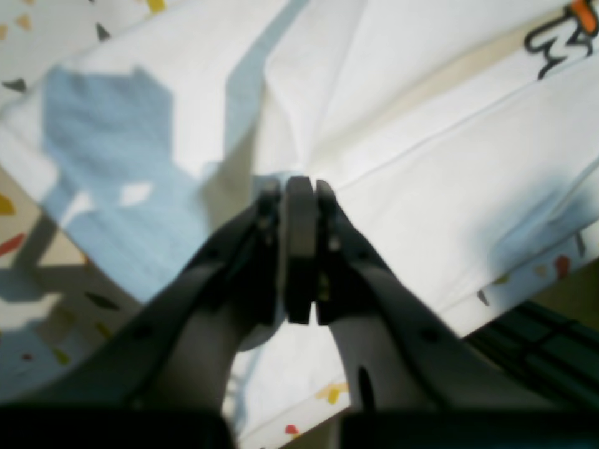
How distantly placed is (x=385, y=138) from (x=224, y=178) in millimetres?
80

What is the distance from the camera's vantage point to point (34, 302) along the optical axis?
14.9cm

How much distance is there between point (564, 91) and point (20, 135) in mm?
253

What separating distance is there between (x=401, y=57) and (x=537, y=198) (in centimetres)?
10.2

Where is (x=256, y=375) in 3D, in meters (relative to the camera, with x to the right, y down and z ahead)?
(-0.023, 0.078, 0.174)

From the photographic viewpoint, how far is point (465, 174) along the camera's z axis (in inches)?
6.78

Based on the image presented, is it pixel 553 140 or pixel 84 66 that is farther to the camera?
pixel 553 140

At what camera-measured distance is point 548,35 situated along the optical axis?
6.51 inches

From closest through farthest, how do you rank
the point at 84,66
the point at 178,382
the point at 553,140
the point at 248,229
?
the point at 178,382, the point at 248,229, the point at 84,66, the point at 553,140

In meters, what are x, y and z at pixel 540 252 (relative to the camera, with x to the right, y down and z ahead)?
(0.130, 0.015, 0.184)

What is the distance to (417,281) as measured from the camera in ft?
0.59

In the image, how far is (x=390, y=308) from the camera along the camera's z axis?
0.07 meters

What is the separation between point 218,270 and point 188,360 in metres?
0.02

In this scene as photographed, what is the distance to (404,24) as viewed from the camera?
0.16 metres

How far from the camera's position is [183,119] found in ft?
0.49

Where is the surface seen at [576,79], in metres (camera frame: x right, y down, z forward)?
(0.139, -0.073, 0.171)

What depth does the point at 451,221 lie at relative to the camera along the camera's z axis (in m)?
0.18

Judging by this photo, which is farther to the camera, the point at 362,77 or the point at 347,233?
the point at 362,77

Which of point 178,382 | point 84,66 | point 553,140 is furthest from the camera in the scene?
point 553,140

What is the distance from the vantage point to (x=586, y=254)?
191 mm

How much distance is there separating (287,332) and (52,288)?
0.11 meters

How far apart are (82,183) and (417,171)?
155mm

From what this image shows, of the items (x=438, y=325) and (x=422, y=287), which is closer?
(x=438, y=325)
